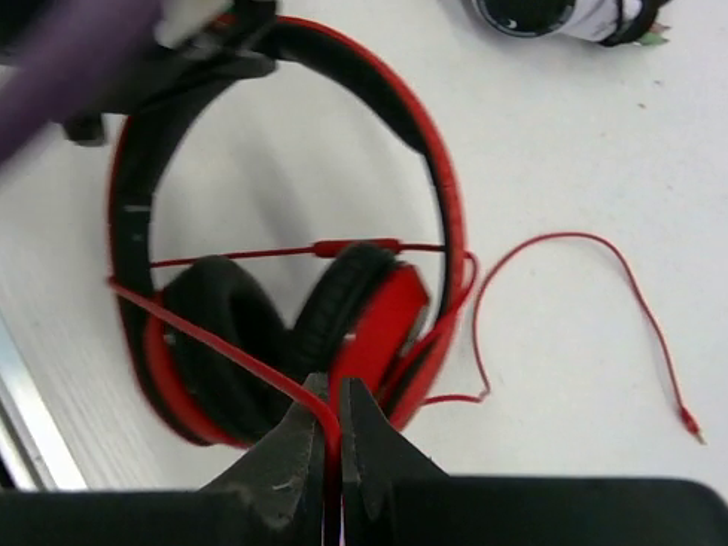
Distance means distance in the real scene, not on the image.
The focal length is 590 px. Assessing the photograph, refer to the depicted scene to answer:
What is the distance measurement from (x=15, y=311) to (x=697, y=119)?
52.9cm

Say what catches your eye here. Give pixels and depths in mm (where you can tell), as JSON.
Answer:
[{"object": "thin red cable", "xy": [215, 344]}, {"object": "plug", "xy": [693, 430], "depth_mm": 467}, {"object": "red headphones", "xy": [378, 319], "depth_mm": 230}, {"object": "small red remote", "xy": [329, 249]}]

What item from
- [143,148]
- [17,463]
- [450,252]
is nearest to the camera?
[450,252]

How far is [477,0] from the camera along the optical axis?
40.3 centimetres

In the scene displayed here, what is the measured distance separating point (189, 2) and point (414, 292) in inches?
5.78

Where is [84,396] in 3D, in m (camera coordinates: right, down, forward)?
(-0.169, 0.075, 0.345)

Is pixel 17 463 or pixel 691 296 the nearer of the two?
pixel 17 463

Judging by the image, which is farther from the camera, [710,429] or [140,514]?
[710,429]

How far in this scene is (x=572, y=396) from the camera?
0.439 metres

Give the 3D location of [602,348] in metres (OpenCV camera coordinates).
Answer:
(0.180, 0.058, 0.450)

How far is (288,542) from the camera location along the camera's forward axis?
1.95 inches

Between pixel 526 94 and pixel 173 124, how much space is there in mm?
290

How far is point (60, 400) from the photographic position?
0.341 m

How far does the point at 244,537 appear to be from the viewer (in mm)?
36

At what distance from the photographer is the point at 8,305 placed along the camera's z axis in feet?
1.105

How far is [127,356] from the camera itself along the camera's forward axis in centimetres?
35.3

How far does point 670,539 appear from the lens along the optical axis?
32 mm

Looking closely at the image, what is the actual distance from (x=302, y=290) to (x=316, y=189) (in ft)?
0.226
